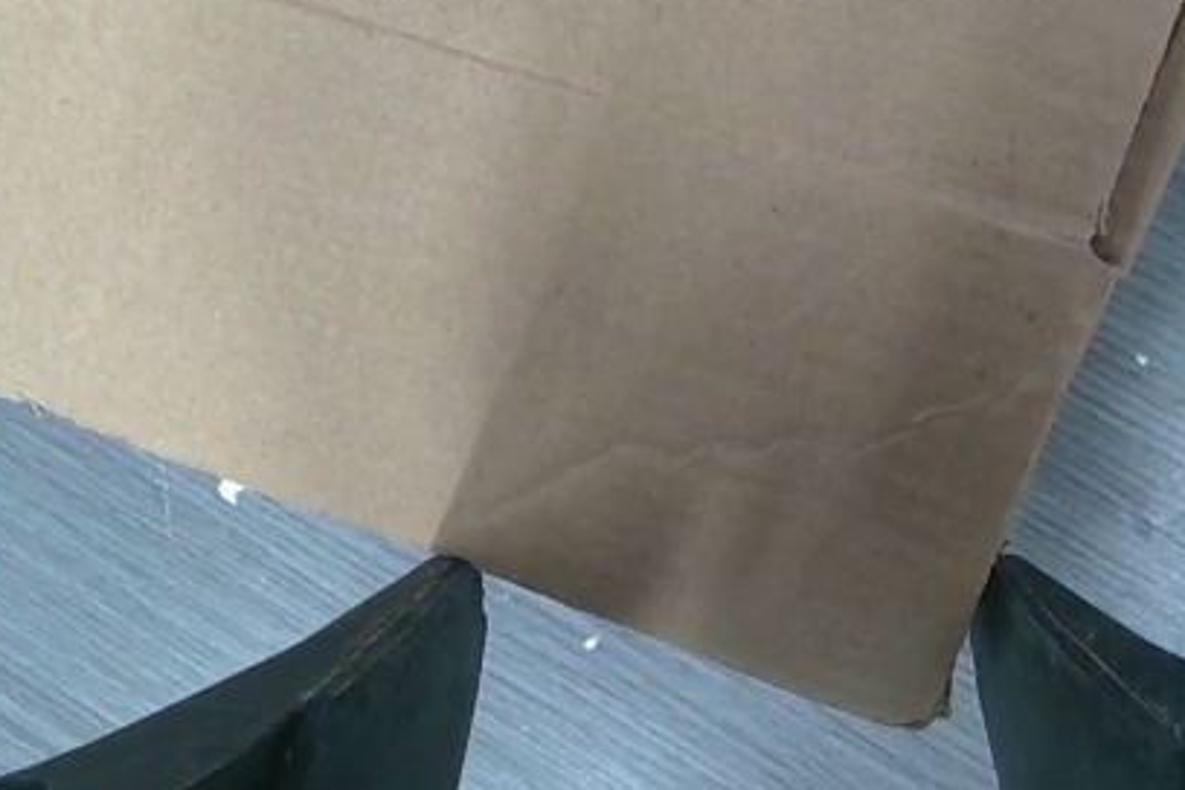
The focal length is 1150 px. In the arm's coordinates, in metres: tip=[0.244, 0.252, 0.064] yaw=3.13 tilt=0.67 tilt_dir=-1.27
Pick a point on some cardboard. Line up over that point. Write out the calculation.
Cardboard: pixel (591, 158)
Spot straight below the gripper: (717, 571)
Offset right in the picture ~ -0.011 m
Offset up in the picture ~ 0.052 m
Picture right, in the arm's axes = (cos(yaw), sin(yaw)) = (cos(3.13), sin(3.13)) = (-1.000, 0.012)
Picture up, in the arm's axes = (-sin(yaw), cos(yaw)) = (-0.012, -1.000)
Move = offset right * picture right + offset up * picture up = -0.011 * (-1.000, 0.012) + 0.052 * (-0.012, -1.000) = (0.010, -0.052) m
Target = tip + move = (0.244, 0.252) + (0.010, -0.052) = (0.254, 0.200) m
Distance to move = sqrt(0.010**2 + (-0.052)**2) = 0.053 m
Lined up before the move (within 0.02 m)? 0.053 >= 0.02, so no
